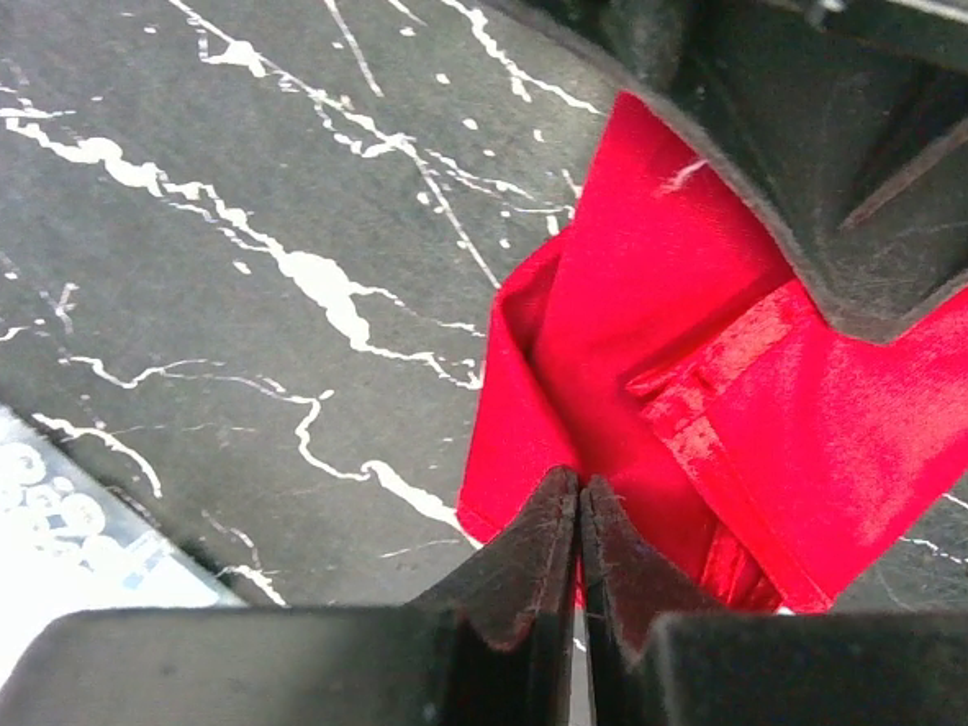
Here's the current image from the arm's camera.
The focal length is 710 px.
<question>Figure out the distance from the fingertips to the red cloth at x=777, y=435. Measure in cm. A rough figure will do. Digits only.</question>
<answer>5</answer>
